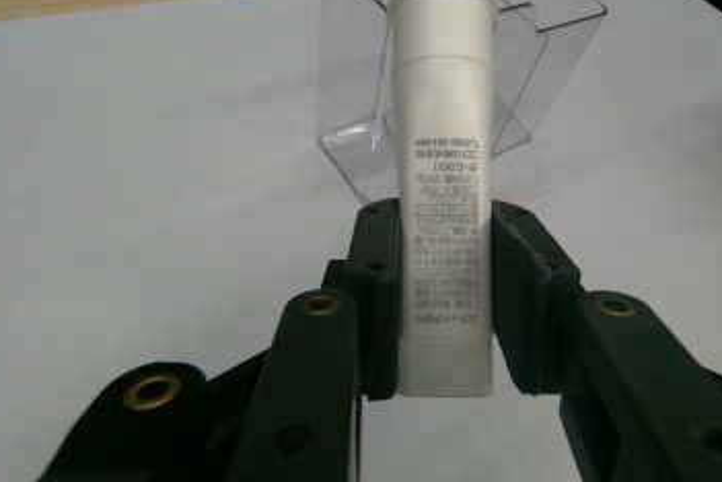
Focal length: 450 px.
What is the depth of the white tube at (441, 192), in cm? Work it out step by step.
Physical size ~ 1.8 cm
Opposite edges: (402, 192), (488, 192)
Size in pixels = 488 - 402 = 86 px
Distance = focal length * physical size / size in pixels = 450 * 1.8 / 86 = 9.4 cm
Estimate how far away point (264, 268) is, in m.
0.200
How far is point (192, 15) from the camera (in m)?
0.287
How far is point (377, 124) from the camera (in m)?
0.188
